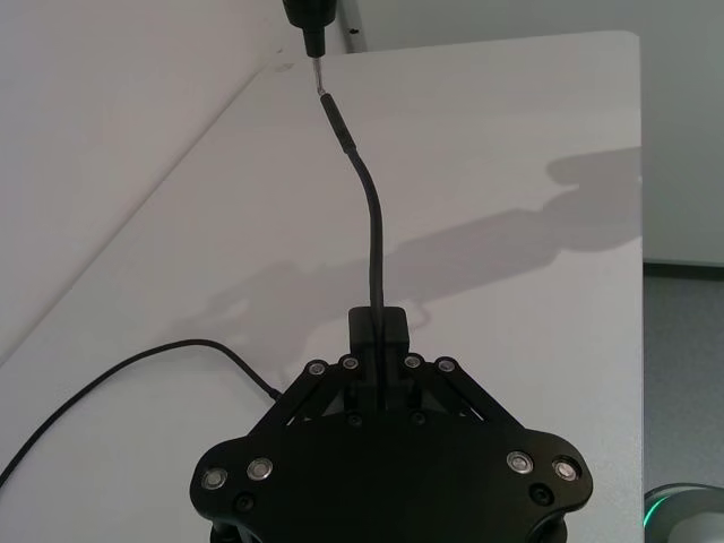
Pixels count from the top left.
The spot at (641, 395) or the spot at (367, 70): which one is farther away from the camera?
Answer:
spot at (367, 70)
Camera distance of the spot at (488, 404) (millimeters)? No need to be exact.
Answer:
135
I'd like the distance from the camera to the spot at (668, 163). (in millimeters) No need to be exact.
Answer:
967
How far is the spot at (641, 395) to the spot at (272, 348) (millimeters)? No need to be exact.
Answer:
243
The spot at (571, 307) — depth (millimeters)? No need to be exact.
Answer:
305
